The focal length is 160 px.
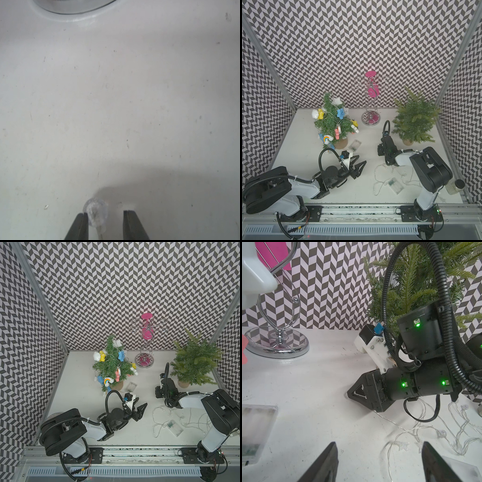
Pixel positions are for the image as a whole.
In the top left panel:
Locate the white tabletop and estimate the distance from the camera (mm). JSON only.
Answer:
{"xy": [151, 95], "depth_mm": 148}

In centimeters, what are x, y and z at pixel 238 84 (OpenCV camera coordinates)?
(9.5, -2.7, 15.5)

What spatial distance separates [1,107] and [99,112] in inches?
3.92

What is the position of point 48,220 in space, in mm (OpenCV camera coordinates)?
(-53, 69, 104)

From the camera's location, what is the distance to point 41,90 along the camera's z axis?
0.485 ft

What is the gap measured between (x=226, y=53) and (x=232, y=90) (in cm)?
3.7

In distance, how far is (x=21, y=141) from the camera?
126mm

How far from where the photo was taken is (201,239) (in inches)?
4.25

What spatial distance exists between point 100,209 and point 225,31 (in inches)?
7.46

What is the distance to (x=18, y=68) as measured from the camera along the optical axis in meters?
0.158

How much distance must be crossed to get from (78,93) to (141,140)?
7.0 cm

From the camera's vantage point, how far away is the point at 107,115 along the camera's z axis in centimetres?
13.9

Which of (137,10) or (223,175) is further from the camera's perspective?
(137,10)

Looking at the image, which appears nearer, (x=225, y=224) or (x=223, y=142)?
(x=225, y=224)

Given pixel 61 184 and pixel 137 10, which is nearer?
pixel 61 184

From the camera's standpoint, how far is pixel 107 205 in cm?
11.0

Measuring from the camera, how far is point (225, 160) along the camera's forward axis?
0.129 meters

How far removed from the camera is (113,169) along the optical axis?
12.1cm
